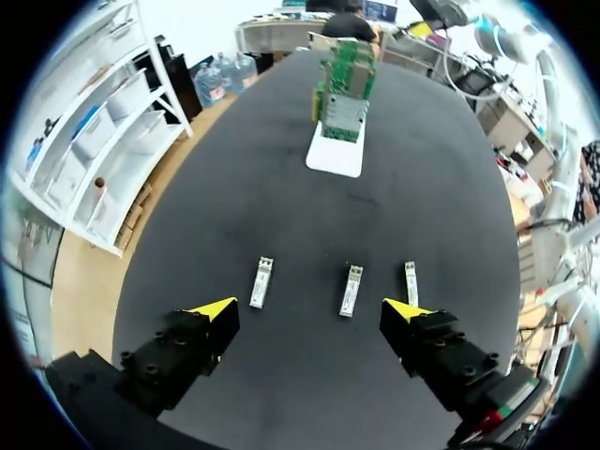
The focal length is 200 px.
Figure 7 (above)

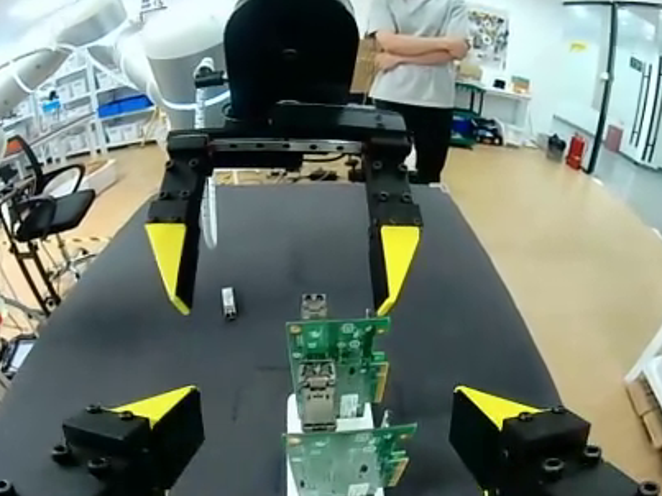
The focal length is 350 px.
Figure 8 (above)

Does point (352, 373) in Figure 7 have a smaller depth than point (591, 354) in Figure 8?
yes
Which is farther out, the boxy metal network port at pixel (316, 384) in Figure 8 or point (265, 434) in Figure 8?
point (265, 434) in Figure 8
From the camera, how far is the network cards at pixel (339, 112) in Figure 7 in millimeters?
215
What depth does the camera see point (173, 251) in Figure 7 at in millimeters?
223
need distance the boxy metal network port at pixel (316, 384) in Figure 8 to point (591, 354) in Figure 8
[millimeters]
1573
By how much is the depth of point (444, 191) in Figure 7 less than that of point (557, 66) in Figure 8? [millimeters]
3109
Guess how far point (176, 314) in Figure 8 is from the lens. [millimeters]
420
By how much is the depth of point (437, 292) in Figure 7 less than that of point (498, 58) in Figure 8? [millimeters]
3274
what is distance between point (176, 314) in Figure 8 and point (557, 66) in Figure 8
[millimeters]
4999
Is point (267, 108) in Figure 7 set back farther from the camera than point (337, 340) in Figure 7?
yes
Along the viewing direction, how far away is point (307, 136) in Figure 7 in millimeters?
307
